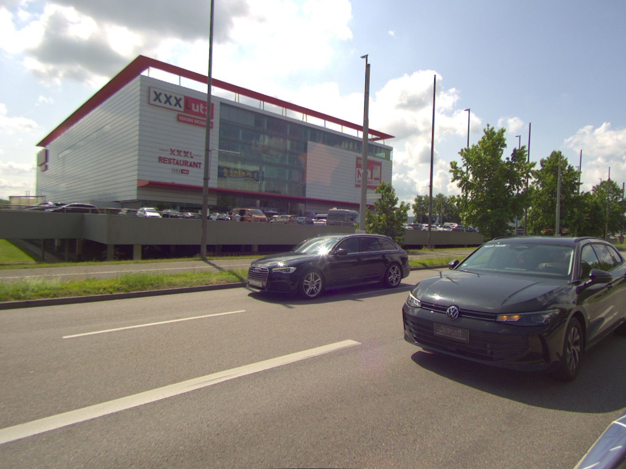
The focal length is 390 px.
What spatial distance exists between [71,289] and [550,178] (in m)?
47.2

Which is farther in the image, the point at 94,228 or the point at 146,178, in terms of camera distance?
the point at 146,178

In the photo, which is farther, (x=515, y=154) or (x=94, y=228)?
(x=515, y=154)

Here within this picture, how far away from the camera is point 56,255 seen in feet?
105

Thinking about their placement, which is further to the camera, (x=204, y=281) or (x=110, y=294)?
(x=204, y=281)

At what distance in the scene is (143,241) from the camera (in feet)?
60.4

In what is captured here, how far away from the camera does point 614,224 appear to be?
6044 cm

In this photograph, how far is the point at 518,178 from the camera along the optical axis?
32.3 meters

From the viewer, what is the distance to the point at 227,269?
1176 cm

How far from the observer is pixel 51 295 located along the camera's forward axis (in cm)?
805

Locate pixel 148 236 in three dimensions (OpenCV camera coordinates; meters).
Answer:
(-7.85, 0.08, 18.60)

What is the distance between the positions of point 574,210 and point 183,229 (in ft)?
144

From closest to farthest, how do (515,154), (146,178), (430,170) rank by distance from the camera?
(430,170)
(515,154)
(146,178)

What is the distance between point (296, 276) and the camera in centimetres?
849

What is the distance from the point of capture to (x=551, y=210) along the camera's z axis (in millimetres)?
44007

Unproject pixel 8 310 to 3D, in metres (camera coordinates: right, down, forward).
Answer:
(-5.56, 1.34, 7.11)

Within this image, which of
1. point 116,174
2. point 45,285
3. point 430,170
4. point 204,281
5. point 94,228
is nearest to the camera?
point 45,285

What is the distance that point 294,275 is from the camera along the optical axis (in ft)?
27.9

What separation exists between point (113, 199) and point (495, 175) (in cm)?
7130

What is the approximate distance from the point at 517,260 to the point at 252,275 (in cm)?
553

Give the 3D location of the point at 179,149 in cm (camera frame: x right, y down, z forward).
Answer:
(-2517, -1539, 7344)

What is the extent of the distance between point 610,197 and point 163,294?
73193 mm

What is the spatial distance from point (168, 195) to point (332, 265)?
69205mm
